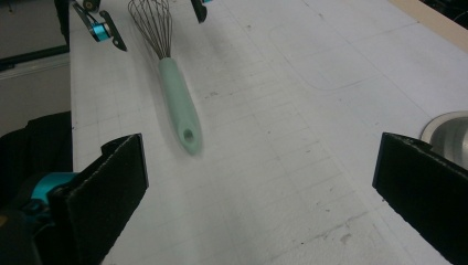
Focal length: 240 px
From where the camera stands, is the whisk or the pale green handle closer?
=> The pale green handle
Compared to 1.4 centimetres, is the pale green handle wider?
=> Yes
